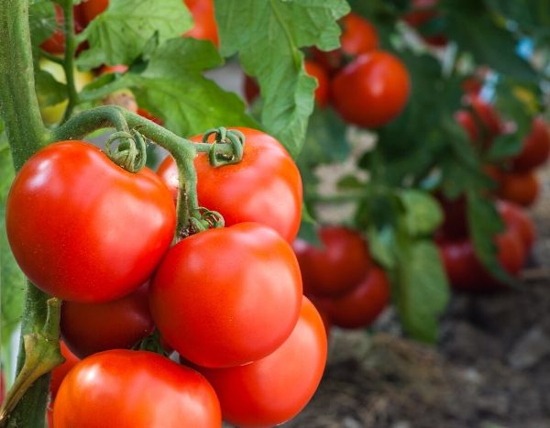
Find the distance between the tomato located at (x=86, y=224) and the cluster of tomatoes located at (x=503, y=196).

1088 mm.

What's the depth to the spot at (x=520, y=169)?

1585 mm.

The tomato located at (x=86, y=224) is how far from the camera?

575 mm.

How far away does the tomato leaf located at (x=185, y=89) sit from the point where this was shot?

711 mm.

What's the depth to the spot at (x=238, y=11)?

696 mm.

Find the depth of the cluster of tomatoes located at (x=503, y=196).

1600 mm.

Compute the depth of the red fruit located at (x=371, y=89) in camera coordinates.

1059 mm.

